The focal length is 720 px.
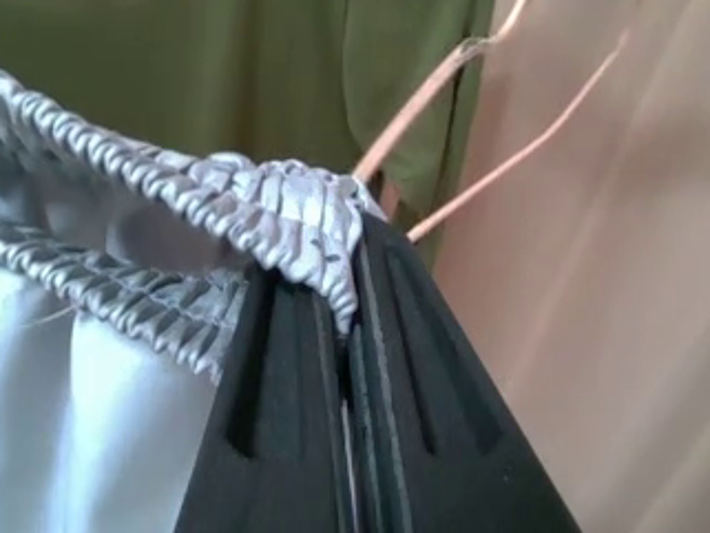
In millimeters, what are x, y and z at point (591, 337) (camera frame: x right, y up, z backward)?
(207, -63, -659)

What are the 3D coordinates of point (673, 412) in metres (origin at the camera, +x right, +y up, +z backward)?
(0.284, -0.131, -0.674)

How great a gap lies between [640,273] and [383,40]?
0.924 feet

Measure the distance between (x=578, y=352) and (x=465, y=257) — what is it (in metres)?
0.136

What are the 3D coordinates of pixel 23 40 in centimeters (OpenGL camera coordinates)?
(-22.2, 15.1, -45.9)

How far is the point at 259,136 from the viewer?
588mm

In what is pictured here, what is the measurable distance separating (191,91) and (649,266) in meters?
0.391

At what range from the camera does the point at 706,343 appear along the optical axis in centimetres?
62.9

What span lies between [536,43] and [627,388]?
327 mm

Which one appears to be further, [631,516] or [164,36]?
[631,516]

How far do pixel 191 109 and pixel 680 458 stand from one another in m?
0.544

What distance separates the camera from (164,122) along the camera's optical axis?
53.8 cm

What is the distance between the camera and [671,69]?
1.706 feet

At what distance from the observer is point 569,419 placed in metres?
0.714

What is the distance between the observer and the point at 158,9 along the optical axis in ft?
1.645

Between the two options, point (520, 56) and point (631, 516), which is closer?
point (520, 56)

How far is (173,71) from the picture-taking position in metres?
0.526

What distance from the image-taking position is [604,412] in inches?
27.43

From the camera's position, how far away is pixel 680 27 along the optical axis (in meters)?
0.505

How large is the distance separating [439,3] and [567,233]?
216 mm
